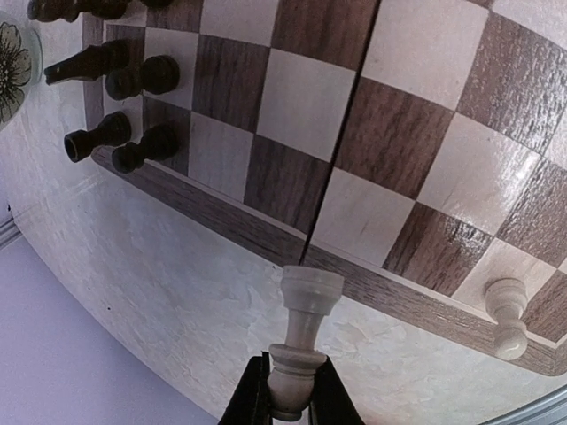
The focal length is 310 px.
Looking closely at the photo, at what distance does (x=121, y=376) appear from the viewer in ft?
1.423

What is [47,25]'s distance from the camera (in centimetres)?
16.5

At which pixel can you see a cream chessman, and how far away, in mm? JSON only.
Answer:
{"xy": [303, 332], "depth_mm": 78}

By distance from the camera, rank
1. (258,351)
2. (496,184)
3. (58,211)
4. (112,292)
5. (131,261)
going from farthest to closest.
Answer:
(112,292) > (58,211) > (131,261) > (258,351) > (496,184)

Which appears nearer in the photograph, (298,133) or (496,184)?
(496,184)

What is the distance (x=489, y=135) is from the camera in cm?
7.3

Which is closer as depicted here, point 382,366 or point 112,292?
point 382,366

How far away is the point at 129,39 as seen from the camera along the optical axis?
0.110m

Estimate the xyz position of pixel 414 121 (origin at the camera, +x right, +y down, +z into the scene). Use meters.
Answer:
(0.037, -0.026, 0.081)

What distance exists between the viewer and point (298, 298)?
0.077 m

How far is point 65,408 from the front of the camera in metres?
0.355

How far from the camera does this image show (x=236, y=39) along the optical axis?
9.2 centimetres

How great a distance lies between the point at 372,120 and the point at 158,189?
108 millimetres

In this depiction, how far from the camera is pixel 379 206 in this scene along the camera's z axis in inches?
3.91

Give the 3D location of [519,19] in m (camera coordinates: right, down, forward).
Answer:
(0.060, -0.050, 0.053)

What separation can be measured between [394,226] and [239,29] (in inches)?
3.26

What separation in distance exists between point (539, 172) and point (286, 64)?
0.083 meters

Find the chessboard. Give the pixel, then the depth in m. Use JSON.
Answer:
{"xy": [221, 217], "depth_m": 0.135}

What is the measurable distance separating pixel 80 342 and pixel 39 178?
1.055ft
